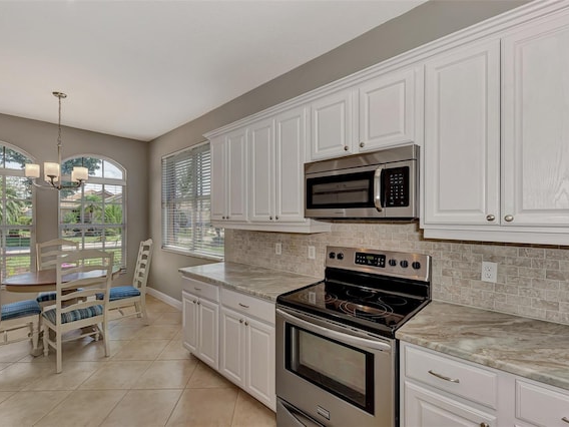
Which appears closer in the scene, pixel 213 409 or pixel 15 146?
pixel 213 409

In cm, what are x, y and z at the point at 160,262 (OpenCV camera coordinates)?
(-207, 81, 504)

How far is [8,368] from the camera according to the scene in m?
2.79

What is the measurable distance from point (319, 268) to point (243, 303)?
68 centimetres

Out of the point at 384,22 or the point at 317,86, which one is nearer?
the point at 384,22

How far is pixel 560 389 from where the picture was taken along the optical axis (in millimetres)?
1045

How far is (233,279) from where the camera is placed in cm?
252

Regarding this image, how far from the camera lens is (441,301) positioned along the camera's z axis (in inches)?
72.5

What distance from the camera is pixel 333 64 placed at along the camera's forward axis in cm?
251

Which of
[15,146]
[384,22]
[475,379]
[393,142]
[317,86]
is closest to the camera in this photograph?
[475,379]

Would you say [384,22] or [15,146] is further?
[15,146]

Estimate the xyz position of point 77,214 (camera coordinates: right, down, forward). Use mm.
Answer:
(-3221, 8, 4681)

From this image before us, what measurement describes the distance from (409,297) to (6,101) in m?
4.73

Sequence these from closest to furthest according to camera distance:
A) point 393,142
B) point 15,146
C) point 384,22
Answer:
point 393,142 → point 384,22 → point 15,146

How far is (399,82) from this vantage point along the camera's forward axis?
5.68 feet

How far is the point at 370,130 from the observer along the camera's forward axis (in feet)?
6.10

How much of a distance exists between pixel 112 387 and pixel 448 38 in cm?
340

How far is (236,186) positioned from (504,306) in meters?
2.15

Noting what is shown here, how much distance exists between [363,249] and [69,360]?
303 cm

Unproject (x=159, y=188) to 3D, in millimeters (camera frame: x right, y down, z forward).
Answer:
(-2112, -415, 5099)

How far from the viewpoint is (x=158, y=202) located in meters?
5.12

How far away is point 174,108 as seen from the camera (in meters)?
3.85

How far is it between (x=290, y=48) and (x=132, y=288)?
3304mm
